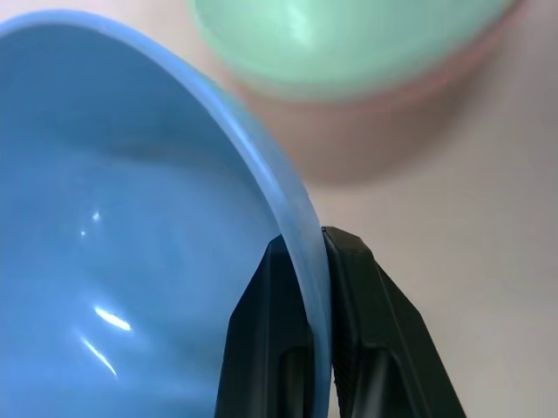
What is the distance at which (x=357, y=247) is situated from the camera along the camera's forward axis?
7.5cm

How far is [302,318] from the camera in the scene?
2.48 inches

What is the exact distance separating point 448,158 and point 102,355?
6.64 inches

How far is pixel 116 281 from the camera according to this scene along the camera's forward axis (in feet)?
0.473

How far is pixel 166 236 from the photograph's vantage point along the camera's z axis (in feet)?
0.430

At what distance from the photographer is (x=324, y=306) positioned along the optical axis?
0.065 meters

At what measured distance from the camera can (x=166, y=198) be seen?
0.127 metres

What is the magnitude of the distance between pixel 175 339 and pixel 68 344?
4.9 cm

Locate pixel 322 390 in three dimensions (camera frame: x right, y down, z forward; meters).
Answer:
(0.008, 0.034, 0.065)

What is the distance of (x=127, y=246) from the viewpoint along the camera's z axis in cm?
14.0

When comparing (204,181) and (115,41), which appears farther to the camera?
(204,181)

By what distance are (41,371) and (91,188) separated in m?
0.082

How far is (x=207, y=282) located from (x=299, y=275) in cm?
7.3

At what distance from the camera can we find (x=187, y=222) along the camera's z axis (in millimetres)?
126

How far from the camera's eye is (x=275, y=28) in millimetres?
167

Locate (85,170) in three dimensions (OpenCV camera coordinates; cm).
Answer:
(-7.4, -1.5, 13.1)

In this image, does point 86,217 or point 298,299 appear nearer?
point 298,299

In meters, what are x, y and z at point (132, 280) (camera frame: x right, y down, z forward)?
(-0.061, 0.029, 0.142)

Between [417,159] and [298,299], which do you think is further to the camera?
[417,159]

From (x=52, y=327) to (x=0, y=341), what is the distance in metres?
0.020

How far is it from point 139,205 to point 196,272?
0.113ft
